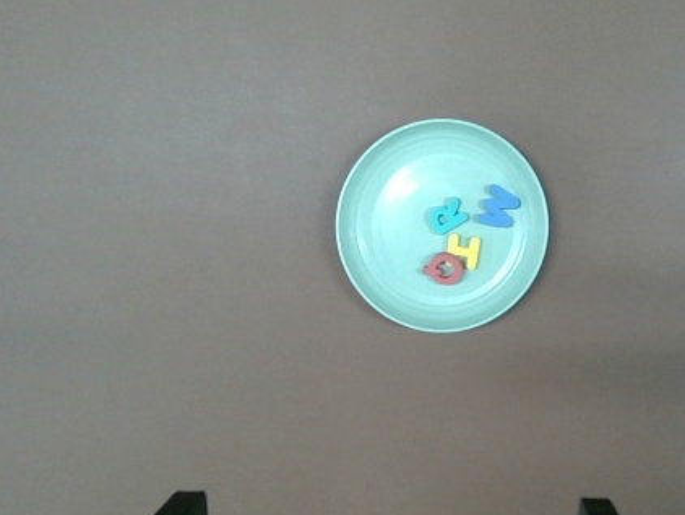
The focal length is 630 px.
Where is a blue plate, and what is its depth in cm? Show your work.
Pixel: (440, 186)
Opposite edges: (442, 119), (442, 332)
Span in pixels = 332 - 119 = 213 px
Real span ~ 19.9 cm
Distance = focal length * real span / span in pixels = 630 * 19.9 / 213 = 58.9 cm
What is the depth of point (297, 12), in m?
0.59
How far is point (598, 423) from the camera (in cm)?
63.8
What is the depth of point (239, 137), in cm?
60.6
